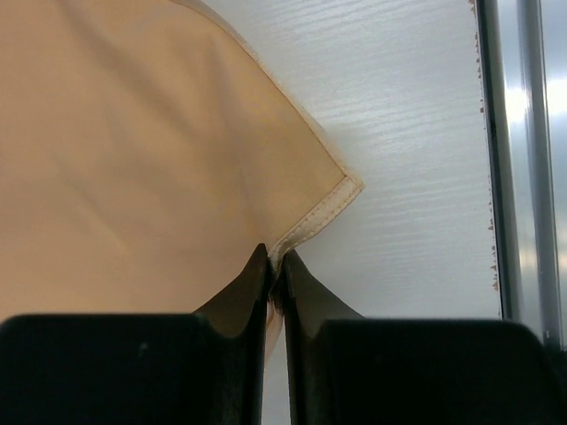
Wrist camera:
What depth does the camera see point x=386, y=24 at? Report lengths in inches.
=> It's roughly 7.0 inches from the lens.
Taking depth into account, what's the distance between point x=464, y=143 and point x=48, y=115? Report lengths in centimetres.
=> I get 21.9 centimetres.
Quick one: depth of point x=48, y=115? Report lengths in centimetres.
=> Estimated at 19.1 centimetres.
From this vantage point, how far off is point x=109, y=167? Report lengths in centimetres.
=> Roughly 19.1 centimetres from the viewpoint.
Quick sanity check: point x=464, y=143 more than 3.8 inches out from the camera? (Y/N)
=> Y
